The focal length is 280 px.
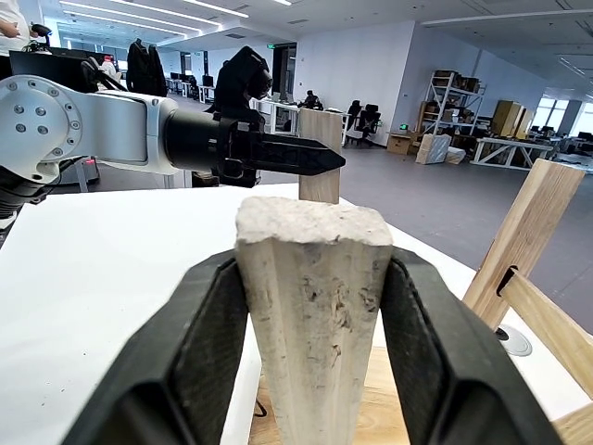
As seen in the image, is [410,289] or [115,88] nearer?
[410,289]

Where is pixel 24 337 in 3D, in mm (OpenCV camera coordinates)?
(-305, 111, 303)

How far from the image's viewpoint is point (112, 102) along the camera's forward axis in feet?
0.663

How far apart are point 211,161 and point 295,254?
7.17 inches

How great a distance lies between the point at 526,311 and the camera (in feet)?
0.717

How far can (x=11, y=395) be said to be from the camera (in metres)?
0.248

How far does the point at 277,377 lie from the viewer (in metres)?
0.103

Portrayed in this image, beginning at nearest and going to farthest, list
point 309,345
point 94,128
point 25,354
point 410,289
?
point 410,289
point 309,345
point 94,128
point 25,354

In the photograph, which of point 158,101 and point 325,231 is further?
point 158,101

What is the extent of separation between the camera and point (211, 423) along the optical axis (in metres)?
0.066

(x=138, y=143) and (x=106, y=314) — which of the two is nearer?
(x=138, y=143)

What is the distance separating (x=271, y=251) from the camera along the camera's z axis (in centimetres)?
7.7

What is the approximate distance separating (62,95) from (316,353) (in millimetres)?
240

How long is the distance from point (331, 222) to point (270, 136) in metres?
0.167

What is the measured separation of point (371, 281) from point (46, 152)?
24.5 centimetres

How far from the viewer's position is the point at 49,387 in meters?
0.260

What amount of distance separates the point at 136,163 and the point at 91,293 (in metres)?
0.252

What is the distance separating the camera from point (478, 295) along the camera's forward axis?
0.249 m

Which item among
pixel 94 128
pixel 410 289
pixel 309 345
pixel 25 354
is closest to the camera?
pixel 410 289

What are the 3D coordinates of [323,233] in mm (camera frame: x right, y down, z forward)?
(6, -1, 78)

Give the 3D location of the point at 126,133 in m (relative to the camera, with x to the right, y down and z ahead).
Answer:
(-0.132, -0.077, 0.210)

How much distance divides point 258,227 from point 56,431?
0.294m

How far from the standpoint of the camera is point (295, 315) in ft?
0.287
